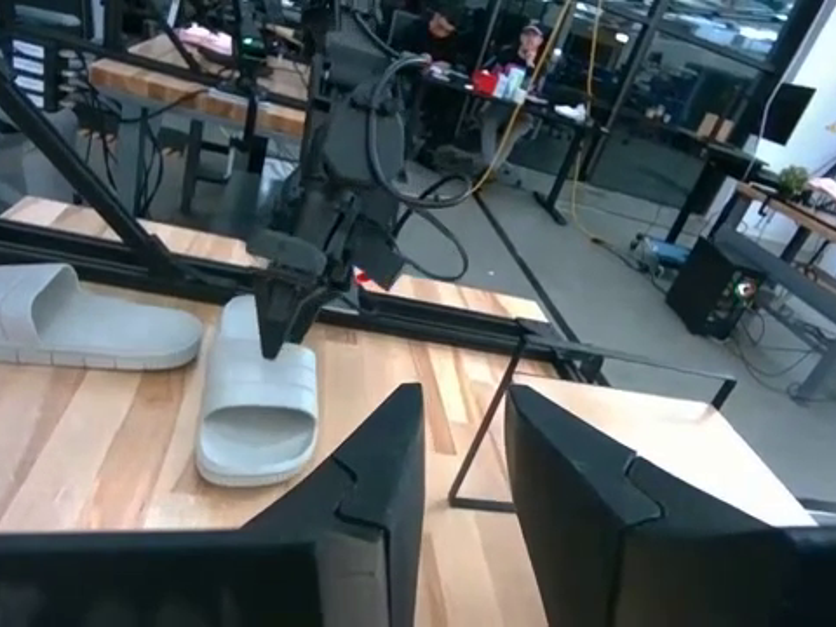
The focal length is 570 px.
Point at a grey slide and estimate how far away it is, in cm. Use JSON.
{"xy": [14, 314], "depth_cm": 46.8}
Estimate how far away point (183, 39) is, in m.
1.668
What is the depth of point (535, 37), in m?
4.147
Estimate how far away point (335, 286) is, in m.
0.508
